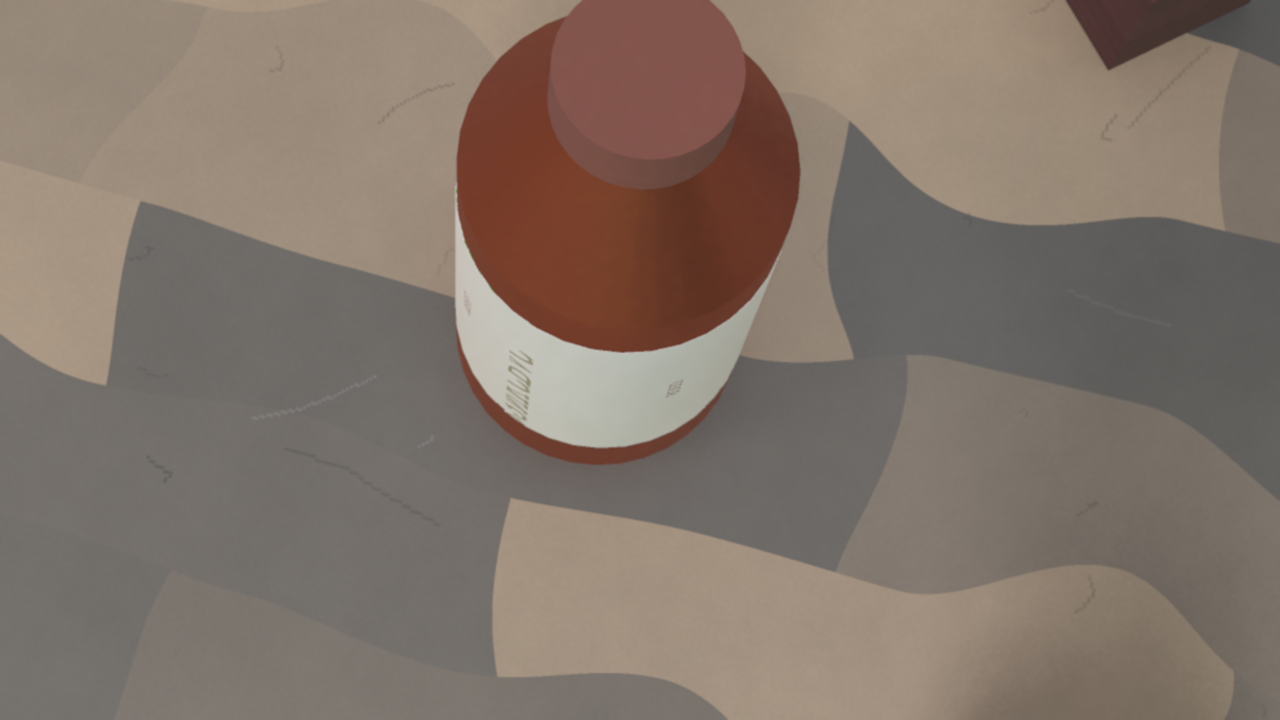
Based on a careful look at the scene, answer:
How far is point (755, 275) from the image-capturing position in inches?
15.86

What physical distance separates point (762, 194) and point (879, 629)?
4.87 inches

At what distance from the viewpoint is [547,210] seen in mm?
388

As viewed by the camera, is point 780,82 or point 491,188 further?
point 780,82

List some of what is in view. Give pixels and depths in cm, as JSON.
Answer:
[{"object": "bottle", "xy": [617, 225], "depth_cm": 38.4}]

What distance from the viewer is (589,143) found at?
36.5 cm

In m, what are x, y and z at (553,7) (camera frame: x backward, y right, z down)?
(-0.518, -0.019, -0.076)

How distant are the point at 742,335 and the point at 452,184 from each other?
89 millimetres

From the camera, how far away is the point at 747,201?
0.393m

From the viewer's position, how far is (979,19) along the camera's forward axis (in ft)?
1.721

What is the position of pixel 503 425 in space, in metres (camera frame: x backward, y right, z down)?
(-0.488, -0.028, 0.013)

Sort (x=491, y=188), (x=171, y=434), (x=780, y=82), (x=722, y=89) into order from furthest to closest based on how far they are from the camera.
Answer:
(x=780, y=82) → (x=171, y=434) → (x=491, y=188) → (x=722, y=89)

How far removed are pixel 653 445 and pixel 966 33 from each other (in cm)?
11.9

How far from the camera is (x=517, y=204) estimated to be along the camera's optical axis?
39.2cm

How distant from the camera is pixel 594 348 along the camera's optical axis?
411mm

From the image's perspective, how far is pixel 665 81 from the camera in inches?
14.46

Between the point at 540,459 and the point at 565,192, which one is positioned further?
the point at 540,459

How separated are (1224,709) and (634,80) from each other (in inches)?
7.99
